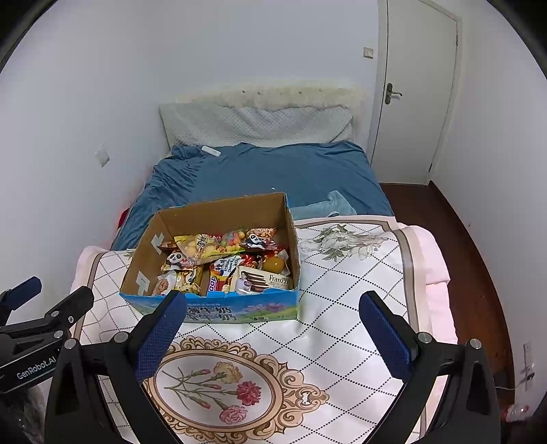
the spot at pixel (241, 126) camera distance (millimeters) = 1439
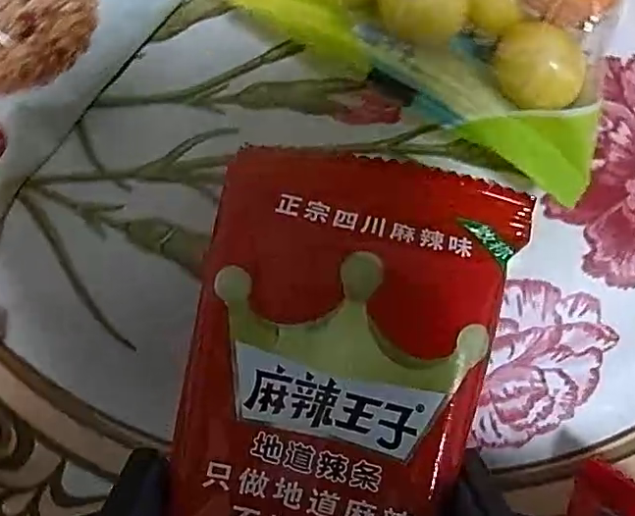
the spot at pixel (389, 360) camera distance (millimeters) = 101
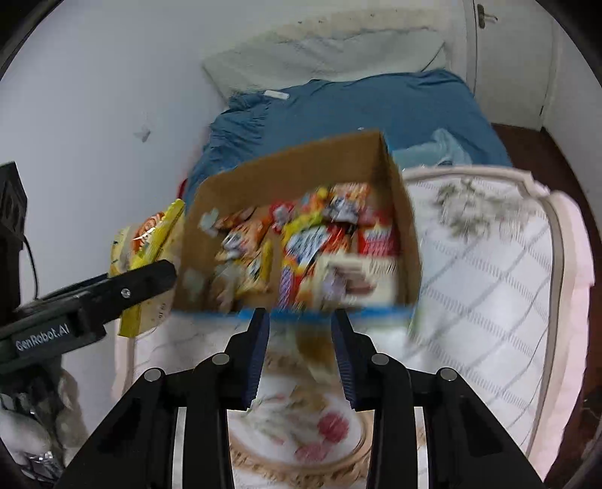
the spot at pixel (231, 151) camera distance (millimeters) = 1104
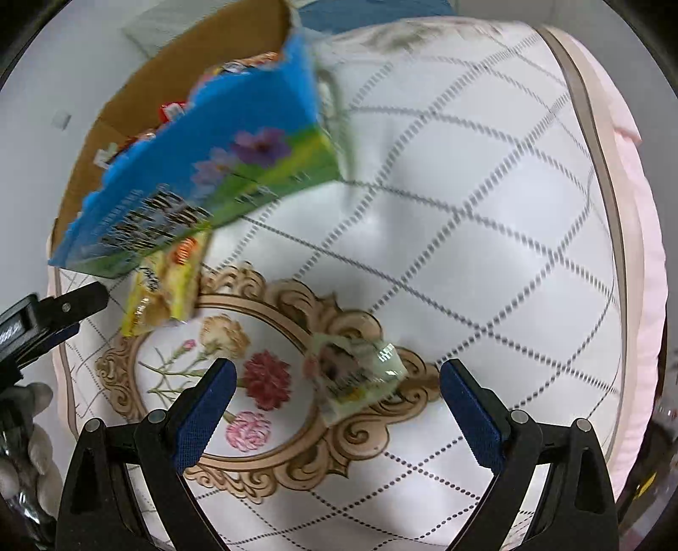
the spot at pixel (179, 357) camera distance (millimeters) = 242
